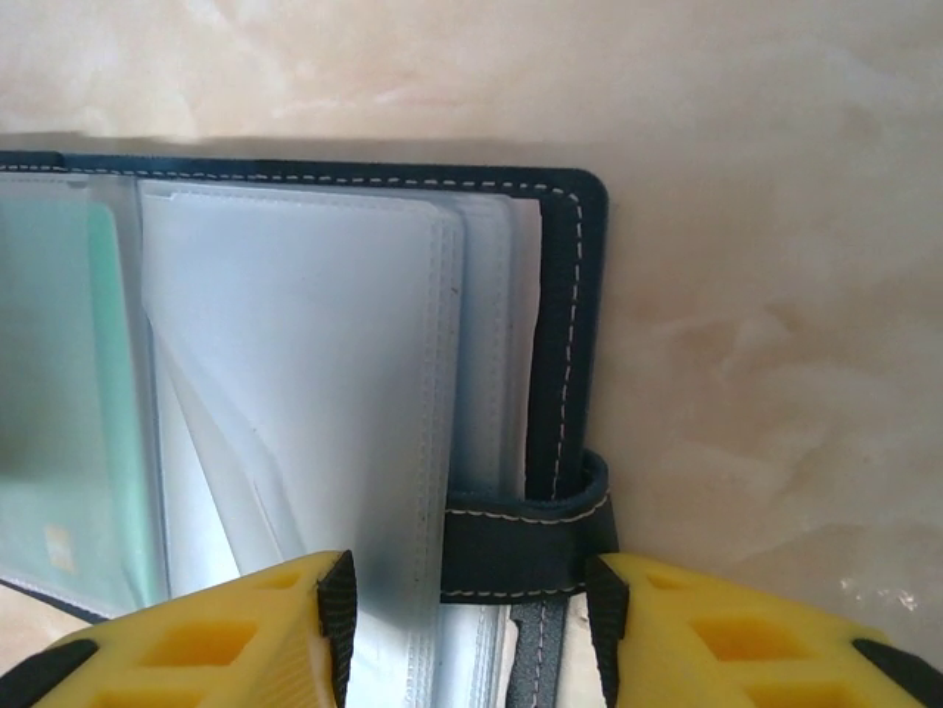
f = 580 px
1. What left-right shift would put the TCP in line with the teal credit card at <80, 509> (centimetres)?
About 8.5cm to the left, I think.
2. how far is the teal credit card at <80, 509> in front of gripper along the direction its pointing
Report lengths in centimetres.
Looks like 2.9cm.
